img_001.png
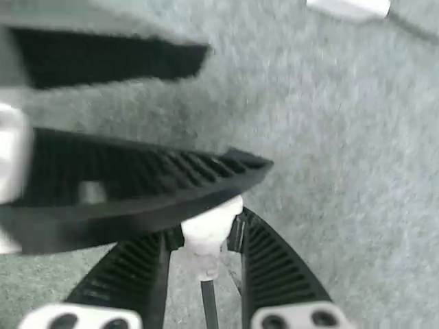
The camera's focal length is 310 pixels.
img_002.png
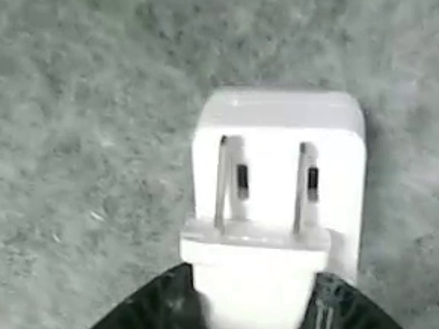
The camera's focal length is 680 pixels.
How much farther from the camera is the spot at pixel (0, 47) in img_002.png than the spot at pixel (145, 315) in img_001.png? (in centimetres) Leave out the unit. 6.1
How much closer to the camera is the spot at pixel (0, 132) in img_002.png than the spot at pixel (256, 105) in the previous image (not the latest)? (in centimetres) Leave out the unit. 9.4
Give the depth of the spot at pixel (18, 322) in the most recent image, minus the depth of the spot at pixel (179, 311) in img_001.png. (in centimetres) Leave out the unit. -8.9
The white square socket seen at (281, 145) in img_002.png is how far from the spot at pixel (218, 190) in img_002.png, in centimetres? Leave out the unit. 1.4
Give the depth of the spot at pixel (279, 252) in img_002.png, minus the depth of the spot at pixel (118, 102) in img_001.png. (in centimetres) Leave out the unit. -10.7
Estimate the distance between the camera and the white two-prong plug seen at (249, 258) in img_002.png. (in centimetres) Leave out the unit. 11.8
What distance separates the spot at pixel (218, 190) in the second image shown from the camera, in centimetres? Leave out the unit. 12.5
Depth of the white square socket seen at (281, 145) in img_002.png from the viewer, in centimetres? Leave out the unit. 12.6
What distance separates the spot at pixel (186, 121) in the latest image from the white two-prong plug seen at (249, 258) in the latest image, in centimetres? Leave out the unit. 3.7
